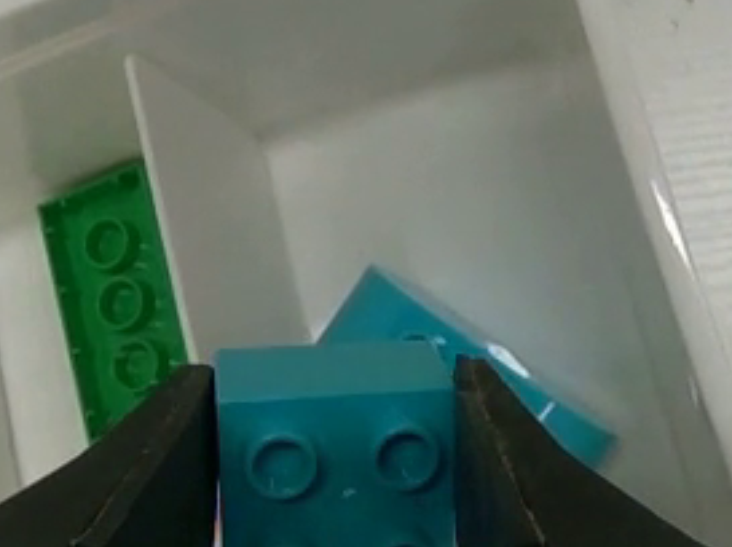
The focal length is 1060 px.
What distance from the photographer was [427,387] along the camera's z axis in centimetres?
13.6

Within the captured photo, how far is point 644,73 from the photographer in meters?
0.244

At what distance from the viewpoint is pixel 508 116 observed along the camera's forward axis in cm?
25.0

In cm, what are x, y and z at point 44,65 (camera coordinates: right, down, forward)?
(-6.3, -4.1, 20.6)

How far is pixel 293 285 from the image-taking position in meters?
0.255

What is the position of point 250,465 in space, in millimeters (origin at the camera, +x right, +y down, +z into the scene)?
(-14, 24, 133)

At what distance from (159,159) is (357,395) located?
0.088 m

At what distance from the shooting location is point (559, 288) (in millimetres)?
241

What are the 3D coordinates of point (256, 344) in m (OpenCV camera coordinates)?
(-0.023, 0.015, 0.222)

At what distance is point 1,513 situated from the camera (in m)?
0.094

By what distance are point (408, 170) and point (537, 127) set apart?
0.105ft

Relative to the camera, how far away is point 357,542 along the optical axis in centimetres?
14.0

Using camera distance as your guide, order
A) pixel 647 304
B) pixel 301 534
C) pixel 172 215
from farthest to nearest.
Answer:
pixel 647 304 > pixel 172 215 > pixel 301 534

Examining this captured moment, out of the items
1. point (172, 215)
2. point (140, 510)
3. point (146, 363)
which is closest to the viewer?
point (140, 510)

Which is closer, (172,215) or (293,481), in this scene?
(293,481)

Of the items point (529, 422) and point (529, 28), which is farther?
point (529, 28)

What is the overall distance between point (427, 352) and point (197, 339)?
6.4cm

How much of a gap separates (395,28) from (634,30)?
0.061 meters

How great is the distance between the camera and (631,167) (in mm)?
150

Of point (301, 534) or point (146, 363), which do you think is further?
point (146, 363)

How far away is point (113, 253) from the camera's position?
0.873 feet

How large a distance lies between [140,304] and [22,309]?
45 millimetres

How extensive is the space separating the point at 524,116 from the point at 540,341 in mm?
53
